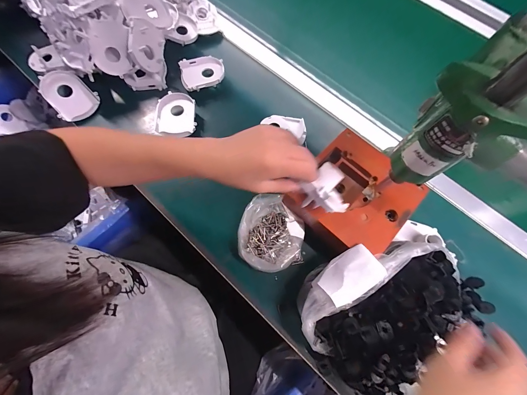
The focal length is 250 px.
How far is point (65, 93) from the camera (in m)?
0.433
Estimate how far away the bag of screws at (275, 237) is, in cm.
38.3
